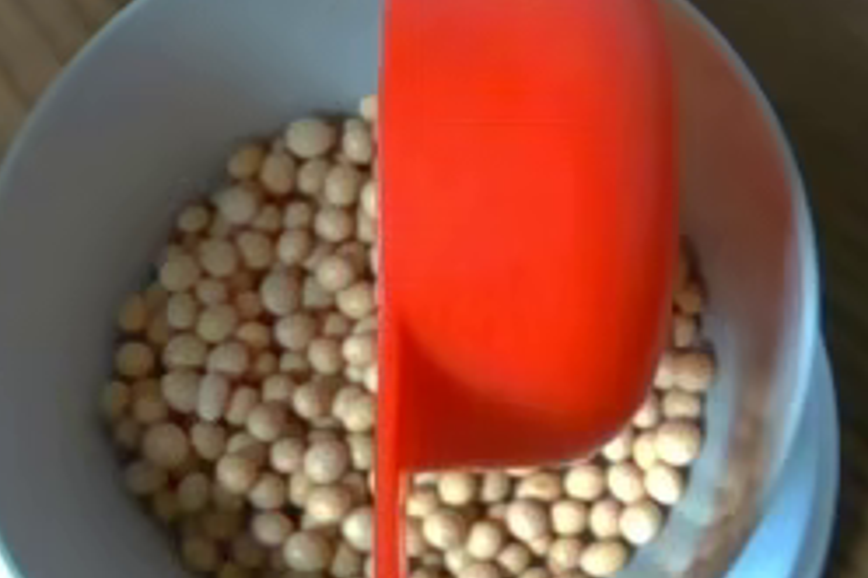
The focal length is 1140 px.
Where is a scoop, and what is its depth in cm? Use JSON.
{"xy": [526, 99], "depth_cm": 11.0}
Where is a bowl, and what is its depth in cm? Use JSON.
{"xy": [239, 47], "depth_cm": 18.2}
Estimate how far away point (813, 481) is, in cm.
17.6
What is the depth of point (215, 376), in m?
0.184
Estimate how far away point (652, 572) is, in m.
0.158
